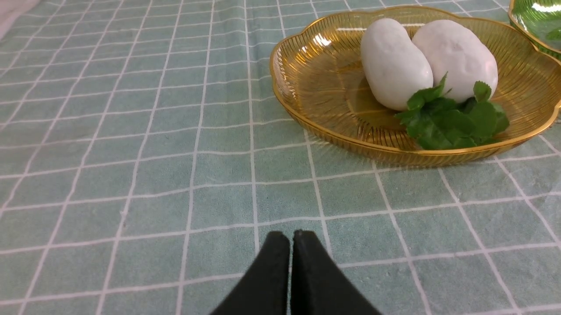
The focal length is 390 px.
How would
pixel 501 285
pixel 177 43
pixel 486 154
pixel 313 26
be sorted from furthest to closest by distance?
1. pixel 177 43
2. pixel 313 26
3. pixel 486 154
4. pixel 501 285

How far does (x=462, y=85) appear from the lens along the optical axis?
32.6 cm

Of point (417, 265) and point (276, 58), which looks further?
point (276, 58)

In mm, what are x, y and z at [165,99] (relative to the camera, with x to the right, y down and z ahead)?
(-119, -64, 402)

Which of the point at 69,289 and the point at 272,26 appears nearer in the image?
the point at 69,289

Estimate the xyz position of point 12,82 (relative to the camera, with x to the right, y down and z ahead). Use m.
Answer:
(-0.301, -0.089, 0.444)

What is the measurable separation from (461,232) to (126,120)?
304mm

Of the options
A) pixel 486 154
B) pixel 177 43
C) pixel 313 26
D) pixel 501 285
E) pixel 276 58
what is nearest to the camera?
pixel 501 285

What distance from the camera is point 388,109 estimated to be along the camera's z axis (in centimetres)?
36.8

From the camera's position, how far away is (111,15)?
57.1 centimetres

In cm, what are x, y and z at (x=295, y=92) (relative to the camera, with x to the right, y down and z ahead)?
(1.3, -6.8, 38.3)

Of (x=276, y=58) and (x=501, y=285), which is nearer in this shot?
(x=501, y=285)

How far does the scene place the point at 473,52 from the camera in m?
0.332

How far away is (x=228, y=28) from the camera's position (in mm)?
520

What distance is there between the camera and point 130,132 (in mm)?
363

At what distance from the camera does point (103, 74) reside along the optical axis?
0.447 m

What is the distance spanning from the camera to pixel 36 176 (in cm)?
32.5

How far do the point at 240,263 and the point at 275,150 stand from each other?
0.368 feet

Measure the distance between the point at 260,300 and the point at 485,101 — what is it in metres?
0.290

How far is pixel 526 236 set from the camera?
0.842ft

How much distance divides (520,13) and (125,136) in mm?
425

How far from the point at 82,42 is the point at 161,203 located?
12.87 inches

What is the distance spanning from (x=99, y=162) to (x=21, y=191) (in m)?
0.060
